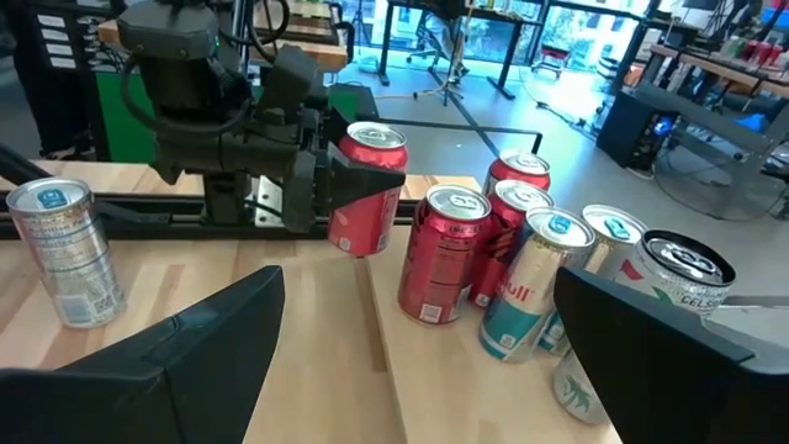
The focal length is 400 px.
Tallying items from right to left across the image, does the Coke Zero can located at <515, 196> get tallied before the white black-rimmed can located at <674, 269>?
no

An arm moving in from the image's right side grabs the first object it reaches horizontally. Which is it, the Coke Zero can located at <515, 196> or the white black-rimmed can located at <674, 269>?
the white black-rimmed can

Scanning this photo from top to bottom, which of the Coke Zero can located at <515, 196> or the white black-rimmed can located at <674, 269> do you reach last?
the white black-rimmed can

Copying the photo's arrangement of the tall silver can located at <51, 202> and the Coca-Cola can located at <453, 211> onto a shelf, which side would the tall silver can located at <51, 202> occupy, left or right?
left

If a vertical line is drawn on the image halfway between the tall silver can located at <51, 202> and the Coca-Cola can located at <453, 211>, is the tall silver can located at <51, 202> to its left or right?
left

In a depth image where larger numbers mean farther from the camera, which would have the smaller value, the white black-rimmed can located at <674, 269> or the Coke Zero can located at <515, 196>?
the white black-rimmed can

